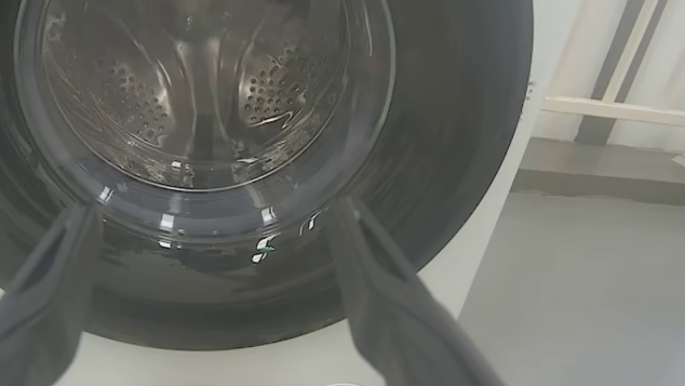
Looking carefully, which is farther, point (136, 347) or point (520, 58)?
point (136, 347)

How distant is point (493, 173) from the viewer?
46.9cm

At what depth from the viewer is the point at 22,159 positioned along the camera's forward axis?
392 mm

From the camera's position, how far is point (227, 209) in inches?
20.04

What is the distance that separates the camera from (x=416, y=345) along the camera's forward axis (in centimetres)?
7.7

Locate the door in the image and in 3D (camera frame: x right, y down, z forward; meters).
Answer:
(197, 55), at (-0.124, -0.118, 0.442)

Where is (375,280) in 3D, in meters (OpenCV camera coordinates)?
(0.005, 0.013, 0.086)

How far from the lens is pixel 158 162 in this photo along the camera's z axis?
47.7 centimetres

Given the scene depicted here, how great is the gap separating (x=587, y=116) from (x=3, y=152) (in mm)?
1744

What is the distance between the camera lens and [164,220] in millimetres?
480

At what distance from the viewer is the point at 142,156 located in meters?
0.47

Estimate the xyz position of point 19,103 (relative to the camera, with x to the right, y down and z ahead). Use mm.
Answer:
(-257, -71, 384)

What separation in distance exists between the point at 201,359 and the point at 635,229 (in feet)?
4.32

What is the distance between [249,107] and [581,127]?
156.2 centimetres

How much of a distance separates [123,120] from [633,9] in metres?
1.58

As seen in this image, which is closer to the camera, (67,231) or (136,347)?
(67,231)

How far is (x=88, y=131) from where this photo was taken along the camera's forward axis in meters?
0.43

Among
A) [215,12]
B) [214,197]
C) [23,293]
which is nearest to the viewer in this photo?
[23,293]
